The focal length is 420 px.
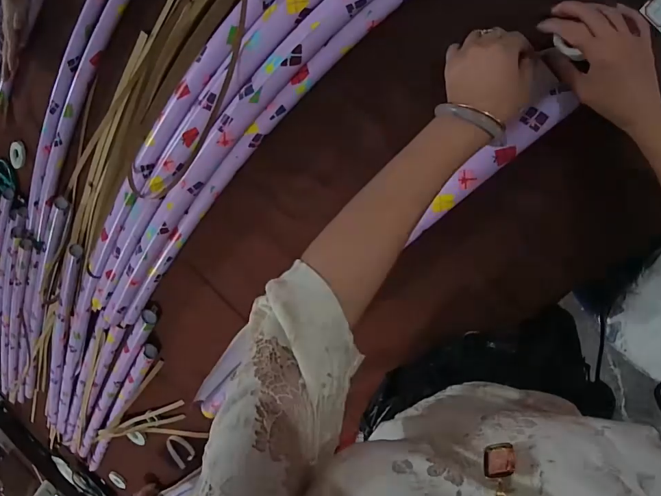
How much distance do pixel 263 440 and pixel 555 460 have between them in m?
0.17

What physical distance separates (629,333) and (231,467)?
727 mm

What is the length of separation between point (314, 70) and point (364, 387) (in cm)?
36.8

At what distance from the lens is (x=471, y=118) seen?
31.7cm

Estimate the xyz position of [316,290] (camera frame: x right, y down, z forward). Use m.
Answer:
(-0.010, 0.029, 0.287)

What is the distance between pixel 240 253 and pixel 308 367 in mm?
320

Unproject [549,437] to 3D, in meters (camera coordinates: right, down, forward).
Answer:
(0.126, 0.111, 0.204)

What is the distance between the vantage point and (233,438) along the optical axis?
0.754 ft

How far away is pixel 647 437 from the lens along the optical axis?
17.8cm

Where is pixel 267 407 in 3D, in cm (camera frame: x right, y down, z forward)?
(-4.1, 9.4, 24.0)

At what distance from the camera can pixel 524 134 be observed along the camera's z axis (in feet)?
1.19

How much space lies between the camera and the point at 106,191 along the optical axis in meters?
0.56

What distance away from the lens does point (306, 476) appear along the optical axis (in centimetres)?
24.1

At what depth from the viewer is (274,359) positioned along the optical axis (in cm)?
26.6

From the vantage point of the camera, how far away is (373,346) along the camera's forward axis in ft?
1.64

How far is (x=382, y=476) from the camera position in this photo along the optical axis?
22.2 centimetres
